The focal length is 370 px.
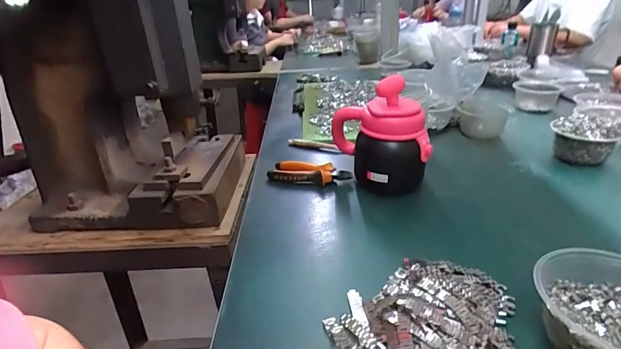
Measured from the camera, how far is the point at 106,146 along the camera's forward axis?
0.572 meters

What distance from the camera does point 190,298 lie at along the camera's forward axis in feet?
4.157

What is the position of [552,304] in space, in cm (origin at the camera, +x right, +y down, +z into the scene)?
(22.2, 12.0, 34.1)

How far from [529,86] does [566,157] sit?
0.347 m

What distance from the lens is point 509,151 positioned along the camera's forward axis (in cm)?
74.4

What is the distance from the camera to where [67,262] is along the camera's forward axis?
0.558 metres

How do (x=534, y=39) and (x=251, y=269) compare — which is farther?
(x=534, y=39)

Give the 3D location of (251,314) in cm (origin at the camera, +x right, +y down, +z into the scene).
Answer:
(-6.5, 15.5, 41.2)

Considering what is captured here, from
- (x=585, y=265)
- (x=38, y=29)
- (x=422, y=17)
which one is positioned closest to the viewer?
(x=585, y=265)

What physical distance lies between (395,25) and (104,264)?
1.171 metres

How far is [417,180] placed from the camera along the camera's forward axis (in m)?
0.622

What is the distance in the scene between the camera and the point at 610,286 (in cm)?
37.6

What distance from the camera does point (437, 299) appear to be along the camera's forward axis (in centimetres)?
36.9

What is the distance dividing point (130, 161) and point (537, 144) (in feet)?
2.589

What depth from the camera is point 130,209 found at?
21.47 inches

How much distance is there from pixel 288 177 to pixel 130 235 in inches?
10.54

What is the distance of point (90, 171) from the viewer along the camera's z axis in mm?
609

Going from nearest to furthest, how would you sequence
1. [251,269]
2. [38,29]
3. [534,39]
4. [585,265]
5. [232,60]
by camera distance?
1. [585,265]
2. [251,269]
3. [38,29]
4. [534,39]
5. [232,60]

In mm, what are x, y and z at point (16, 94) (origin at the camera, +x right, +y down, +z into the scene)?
(-420, -114, 531)

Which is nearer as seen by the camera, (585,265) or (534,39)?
(585,265)

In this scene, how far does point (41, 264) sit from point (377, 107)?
57.4 cm

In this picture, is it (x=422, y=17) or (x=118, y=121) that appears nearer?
(x=118, y=121)

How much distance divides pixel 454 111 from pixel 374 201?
357mm
